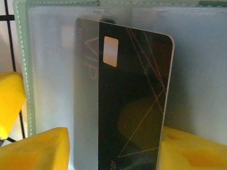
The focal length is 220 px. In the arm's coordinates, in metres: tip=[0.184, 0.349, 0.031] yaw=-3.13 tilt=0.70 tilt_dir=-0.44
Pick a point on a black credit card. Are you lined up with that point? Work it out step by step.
Black credit card: at (131, 104)
Spot straight below the gripper: (108, 138)
Gap right in the image ≈ 0.012 m
Gap up in the image ≈ 0.019 m
Image right, in the arm's axes = (cos(yaw), sin(yaw)) = (cos(-3.13), sin(-3.13)) = (-1.000, -0.012)
Image up, in the arm's axes = (-sin(yaw), cos(yaw)) = (0.012, -1.000)
Move = gap right * image right + gap up * image up = 0.012 * (-1.000, -0.012) + 0.019 * (0.012, -1.000) = (-0.012, -0.019) m
Goal = tip + move = (0.184, 0.349) + (-0.012, -0.019) = (0.172, 0.330) m
Length of the move = sqrt((-0.012)^2 + (-0.019)^2) = 0.022 m
Lined up (within 0.02 m)? 0.022 >= 0.02, so no
